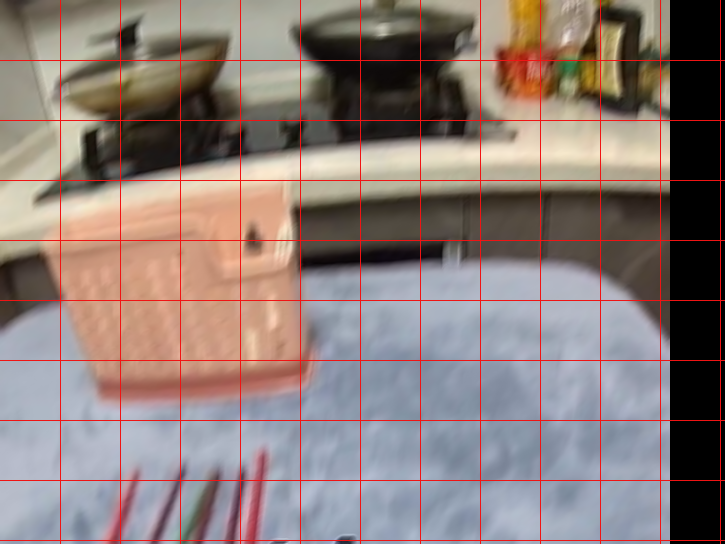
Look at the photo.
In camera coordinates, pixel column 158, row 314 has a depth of 429mm.
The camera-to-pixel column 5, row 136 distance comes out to 1083mm.
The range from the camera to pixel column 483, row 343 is 472mm.
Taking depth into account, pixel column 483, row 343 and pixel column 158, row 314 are 260mm apart.
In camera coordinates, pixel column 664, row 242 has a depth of 845mm.
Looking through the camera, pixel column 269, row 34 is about 1251mm away.
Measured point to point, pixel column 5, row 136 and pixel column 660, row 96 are 1366mm apart.
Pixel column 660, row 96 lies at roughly 1090mm from the camera.
